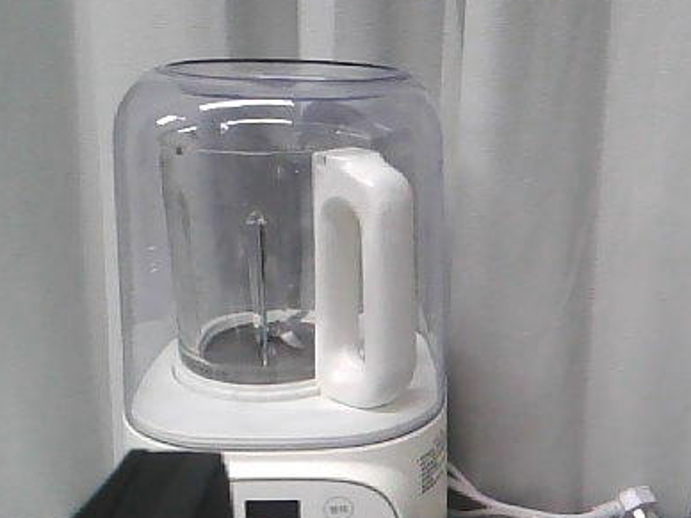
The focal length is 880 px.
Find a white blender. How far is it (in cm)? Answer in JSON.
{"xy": [333, 397], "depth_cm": 53.0}
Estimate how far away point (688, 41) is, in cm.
64.2
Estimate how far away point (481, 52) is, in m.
0.62
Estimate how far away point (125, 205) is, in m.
0.54
